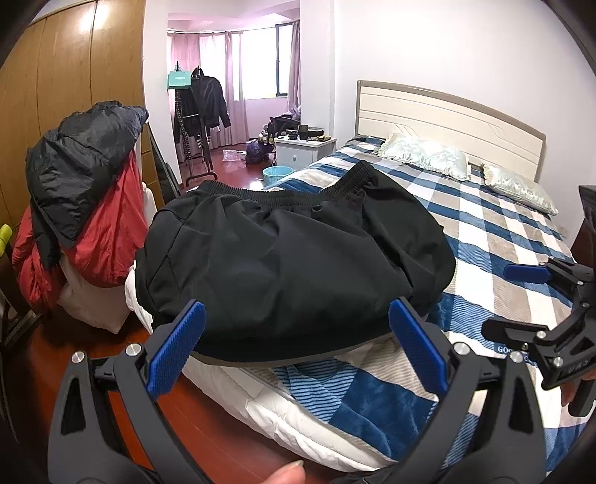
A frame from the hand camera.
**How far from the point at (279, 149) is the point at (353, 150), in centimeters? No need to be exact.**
Approx. 79 cm.

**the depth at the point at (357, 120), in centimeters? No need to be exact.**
Approx. 184 cm.

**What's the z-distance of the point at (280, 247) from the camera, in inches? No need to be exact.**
Approx. 11 in.

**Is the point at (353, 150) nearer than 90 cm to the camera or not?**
No.

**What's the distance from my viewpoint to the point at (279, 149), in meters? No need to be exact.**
Approx. 2.04 m.

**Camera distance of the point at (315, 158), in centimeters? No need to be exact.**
Approx. 188 cm.

